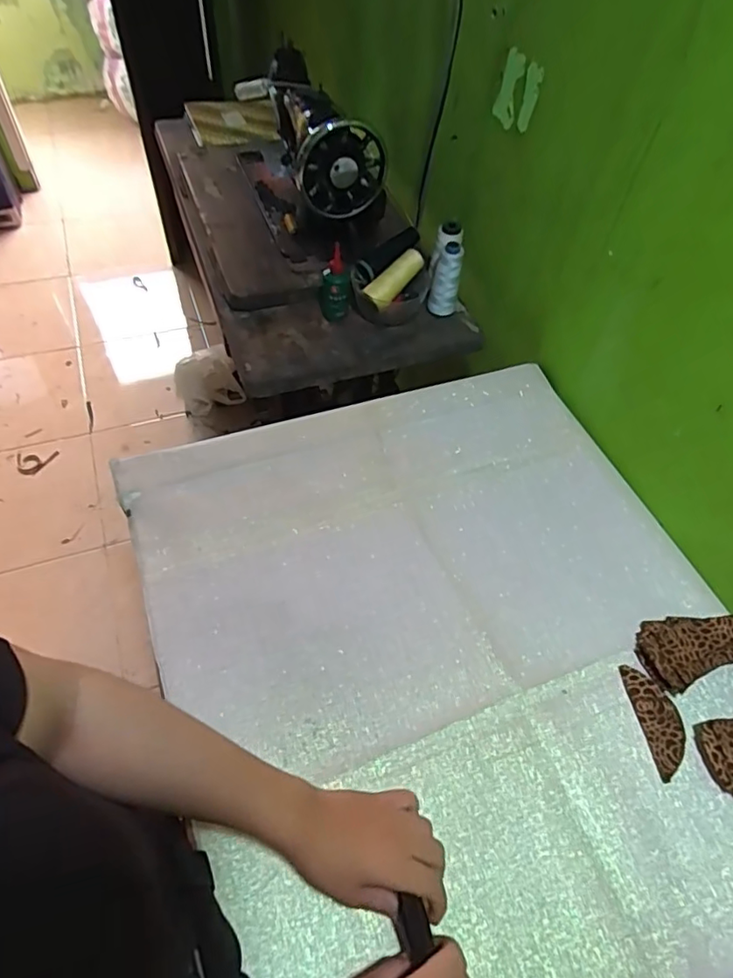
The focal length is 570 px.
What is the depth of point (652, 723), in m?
0.560
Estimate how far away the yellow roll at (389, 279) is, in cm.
87.1
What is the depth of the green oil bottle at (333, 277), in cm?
87.5
